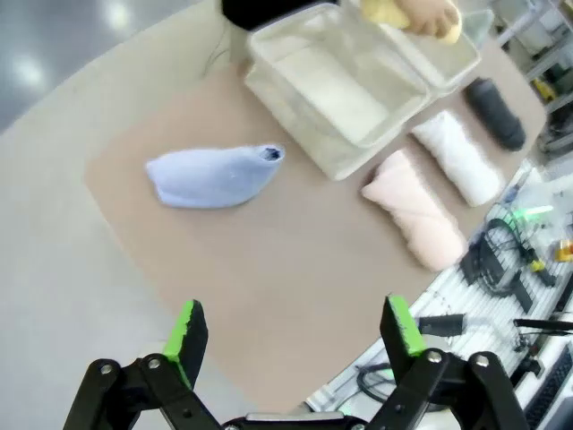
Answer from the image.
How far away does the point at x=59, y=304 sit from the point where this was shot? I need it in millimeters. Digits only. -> 1229
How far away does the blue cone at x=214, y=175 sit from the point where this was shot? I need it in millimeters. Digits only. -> 443
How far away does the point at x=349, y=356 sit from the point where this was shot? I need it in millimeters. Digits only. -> 546
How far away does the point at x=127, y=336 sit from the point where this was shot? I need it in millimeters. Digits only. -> 1267
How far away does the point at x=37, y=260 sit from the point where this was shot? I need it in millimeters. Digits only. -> 1236
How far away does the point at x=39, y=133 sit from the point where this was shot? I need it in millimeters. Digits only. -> 1323
